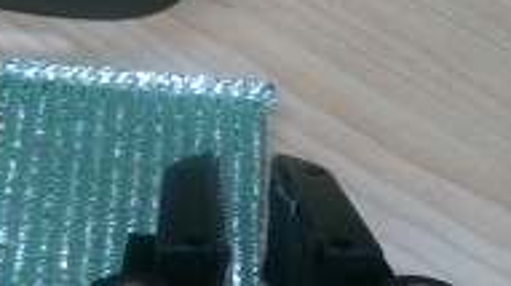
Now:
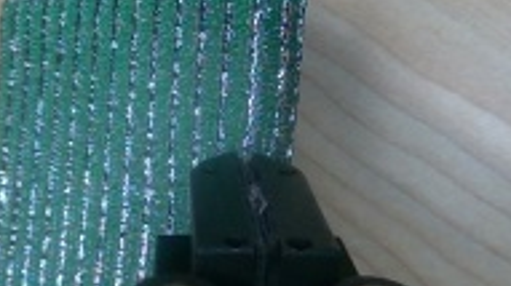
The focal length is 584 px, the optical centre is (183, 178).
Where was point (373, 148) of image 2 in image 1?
[376, 217]
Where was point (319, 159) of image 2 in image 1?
hidden
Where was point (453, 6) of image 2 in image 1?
[419, 108]
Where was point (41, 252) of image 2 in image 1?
out of view
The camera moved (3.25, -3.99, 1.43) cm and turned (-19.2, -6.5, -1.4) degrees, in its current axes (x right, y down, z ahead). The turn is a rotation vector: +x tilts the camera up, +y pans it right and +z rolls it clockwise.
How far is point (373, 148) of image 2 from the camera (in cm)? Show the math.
Match in image 1: (376, 217)
Lens distortion: small
With the camera's turn undone = (376, 217) rotated by (19.2, 6.5, 1.4) degrees = (463, 20)
Parallax in y = 20 - 148 = -128 px
Pixels from centre = 20 - 178 = -158 px
Depth = (focal length * move down - pixels from centre * move ahead) / parallax = (584 * (-3.99) - (-158) * 1.43) / (-128) = (-2330.16 - (-225.94)) / (-128) = -2104.22 / (-128) = 16.4 cm
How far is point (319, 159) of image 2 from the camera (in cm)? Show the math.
Match in image 1: hidden, so can't triangulate
Depth ~ 16.6 cm
